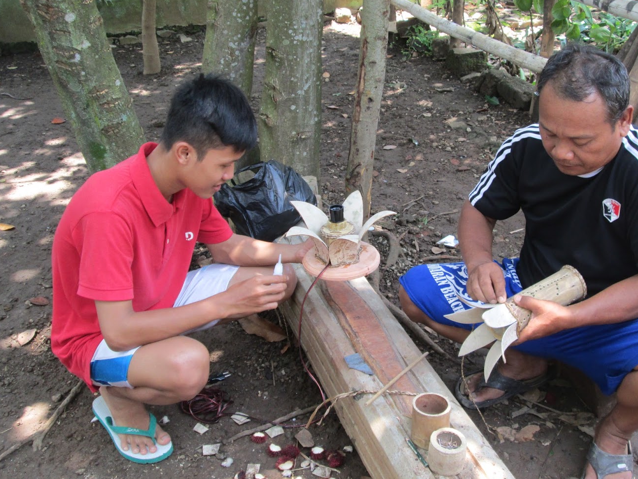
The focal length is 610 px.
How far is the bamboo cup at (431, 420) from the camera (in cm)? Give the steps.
Opposite edges: (427, 392), (427, 450)
Real span ≈ 18.1 cm
Apparent span = 450 − 392 = 58 px
Depth = focal length × real span ÷ apparent span = 610 × 18.1 ÷ 58 = 190.4 cm
